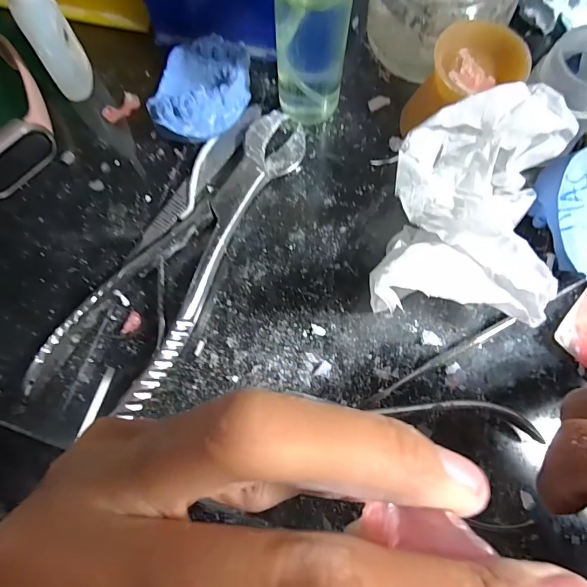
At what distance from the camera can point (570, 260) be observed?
19.2 centimetres

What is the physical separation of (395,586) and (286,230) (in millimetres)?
184

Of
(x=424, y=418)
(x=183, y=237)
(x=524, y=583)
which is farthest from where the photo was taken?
(x=183, y=237)

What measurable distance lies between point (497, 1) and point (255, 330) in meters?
0.204

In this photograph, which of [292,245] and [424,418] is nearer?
[424,418]

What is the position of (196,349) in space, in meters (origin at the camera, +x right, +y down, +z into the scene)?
(-0.049, 0.029, 0.198)

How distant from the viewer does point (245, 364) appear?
0.196 meters

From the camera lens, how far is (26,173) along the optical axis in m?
0.225

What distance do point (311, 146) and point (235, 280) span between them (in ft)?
0.295

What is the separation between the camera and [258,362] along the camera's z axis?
197 millimetres

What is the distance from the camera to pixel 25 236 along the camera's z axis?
219mm

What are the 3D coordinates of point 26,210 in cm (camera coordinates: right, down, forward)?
(-14.7, -4.5, 22.3)

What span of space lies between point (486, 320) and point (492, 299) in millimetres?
45

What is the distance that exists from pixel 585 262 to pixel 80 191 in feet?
0.882

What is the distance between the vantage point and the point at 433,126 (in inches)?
7.15

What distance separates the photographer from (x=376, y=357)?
0.197m

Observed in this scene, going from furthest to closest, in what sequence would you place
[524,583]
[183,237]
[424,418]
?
[183,237], [424,418], [524,583]

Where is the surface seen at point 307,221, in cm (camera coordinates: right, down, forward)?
(0.8, -3.9, 21.9)

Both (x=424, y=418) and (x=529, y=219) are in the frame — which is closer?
(x=424, y=418)

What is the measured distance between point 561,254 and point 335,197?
0.387 ft

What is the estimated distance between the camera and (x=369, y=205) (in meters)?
0.222

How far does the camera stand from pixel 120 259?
0.703 ft

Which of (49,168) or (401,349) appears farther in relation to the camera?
(49,168)
